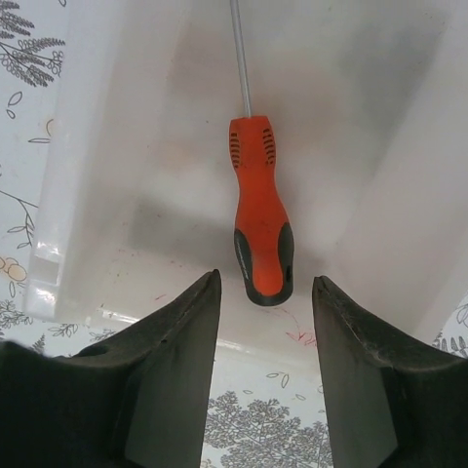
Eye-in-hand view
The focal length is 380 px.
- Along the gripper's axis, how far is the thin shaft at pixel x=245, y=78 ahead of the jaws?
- ~7 cm
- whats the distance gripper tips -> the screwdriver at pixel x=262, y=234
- ~2 cm
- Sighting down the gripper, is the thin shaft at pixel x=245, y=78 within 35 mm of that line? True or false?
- false
